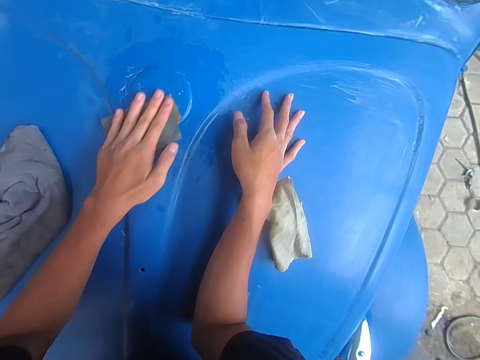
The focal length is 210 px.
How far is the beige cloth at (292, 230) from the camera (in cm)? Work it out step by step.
Edge pixels: (277, 182), (292, 262)
Actual span ≈ 13.0 cm
Span in pixels = √((292 - 277)² + (262 - 182)²) = 81 px
Distance from the camera = focal length · actual span / span in pixels = 210 · 13.0 / 81 = 33.7 cm
